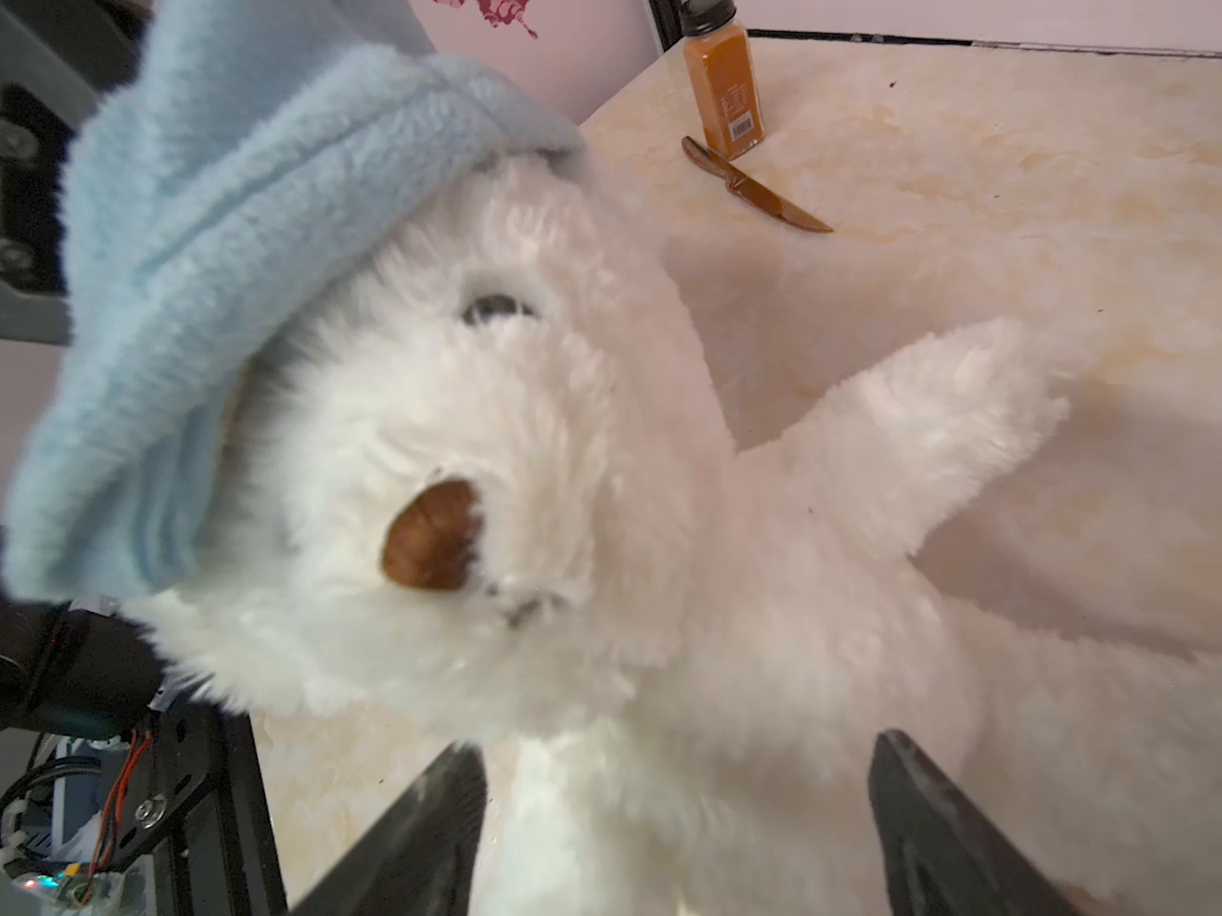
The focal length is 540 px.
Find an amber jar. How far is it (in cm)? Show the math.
Pixel: (720, 65)
Opposite edges: (692, 82), (753, 71)
Size in the image = √((753 - 692)² + (82 - 71)²) = 62 px
Physical size ≈ 5.0 cm
Depth = focal length · physical size / size in the image = 540 · 5.0 / 62 = 43.5 cm
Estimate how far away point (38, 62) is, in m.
0.10
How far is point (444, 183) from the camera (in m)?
0.09
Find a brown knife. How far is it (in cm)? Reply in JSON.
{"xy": [752, 191], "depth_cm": 43.9}
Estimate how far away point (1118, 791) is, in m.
0.18
